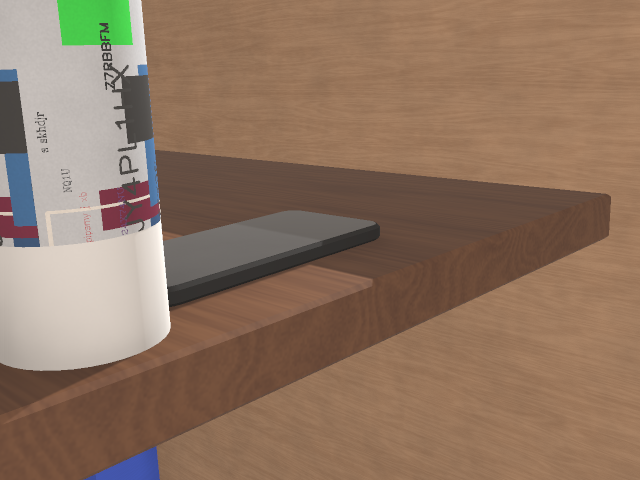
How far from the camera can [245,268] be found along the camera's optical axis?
1.013ft

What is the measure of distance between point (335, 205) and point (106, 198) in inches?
10.23

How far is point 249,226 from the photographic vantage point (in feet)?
1.253

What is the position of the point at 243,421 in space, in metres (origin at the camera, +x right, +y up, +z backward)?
(-0.131, -0.311, -1.250)

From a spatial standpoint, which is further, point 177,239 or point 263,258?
point 177,239

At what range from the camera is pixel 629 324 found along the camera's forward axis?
0.741m

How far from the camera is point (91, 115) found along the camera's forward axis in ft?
0.708

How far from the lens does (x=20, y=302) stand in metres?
0.224

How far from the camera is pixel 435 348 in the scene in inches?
36.38

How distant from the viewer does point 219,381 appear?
0.253m

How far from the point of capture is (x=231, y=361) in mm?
256

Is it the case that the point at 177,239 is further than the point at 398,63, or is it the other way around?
the point at 398,63

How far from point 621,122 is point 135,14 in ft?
1.953

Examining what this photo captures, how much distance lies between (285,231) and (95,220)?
154mm

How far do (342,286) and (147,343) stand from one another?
0.091 m

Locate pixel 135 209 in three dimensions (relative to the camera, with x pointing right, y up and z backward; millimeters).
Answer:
(-59, 10, -232)

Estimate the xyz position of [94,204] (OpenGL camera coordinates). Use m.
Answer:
(-0.068, 0.011, -0.221)

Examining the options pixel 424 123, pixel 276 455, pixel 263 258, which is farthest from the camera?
pixel 276 455

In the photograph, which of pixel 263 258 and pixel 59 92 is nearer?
pixel 59 92

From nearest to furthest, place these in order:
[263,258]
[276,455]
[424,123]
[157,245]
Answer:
[157,245] < [263,258] < [424,123] < [276,455]

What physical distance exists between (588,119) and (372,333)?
0.510 metres

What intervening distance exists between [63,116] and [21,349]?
75 millimetres

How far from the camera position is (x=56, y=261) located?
0.220m
